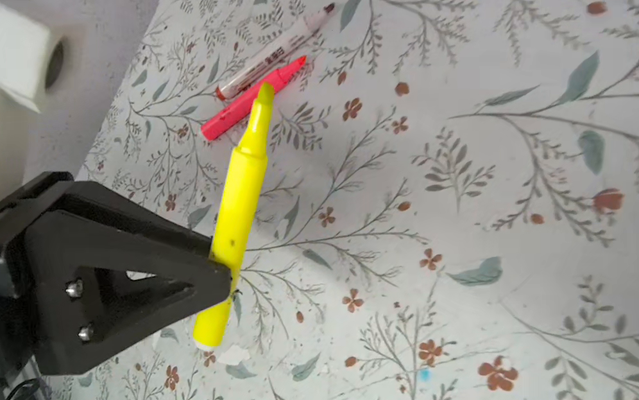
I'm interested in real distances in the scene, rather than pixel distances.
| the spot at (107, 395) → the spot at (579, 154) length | 41.5 cm |
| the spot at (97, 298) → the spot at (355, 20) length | 28.1 cm |
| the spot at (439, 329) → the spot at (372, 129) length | 14.0 cm |
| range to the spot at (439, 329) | 23.8 cm |
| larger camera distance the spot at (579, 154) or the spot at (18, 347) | the spot at (579, 154) |
